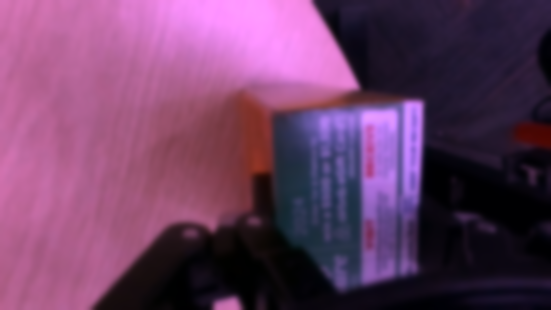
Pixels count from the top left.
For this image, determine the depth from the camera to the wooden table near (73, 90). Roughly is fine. 22 cm.
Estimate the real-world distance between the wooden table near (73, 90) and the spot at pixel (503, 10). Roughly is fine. 120 cm.
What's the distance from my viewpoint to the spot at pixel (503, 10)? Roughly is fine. 113 cm.
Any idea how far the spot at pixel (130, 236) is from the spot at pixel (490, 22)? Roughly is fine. 116 cm.
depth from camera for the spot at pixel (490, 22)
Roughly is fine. 113 cm.
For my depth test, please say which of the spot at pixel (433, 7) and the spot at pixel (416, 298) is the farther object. The spot at pixel (433, 7).
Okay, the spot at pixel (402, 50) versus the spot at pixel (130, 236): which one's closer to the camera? The spot at pixel (130, 236).
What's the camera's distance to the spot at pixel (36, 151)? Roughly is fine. 22 cm.
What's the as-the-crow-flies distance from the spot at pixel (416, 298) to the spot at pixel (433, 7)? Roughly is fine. 112 cm.
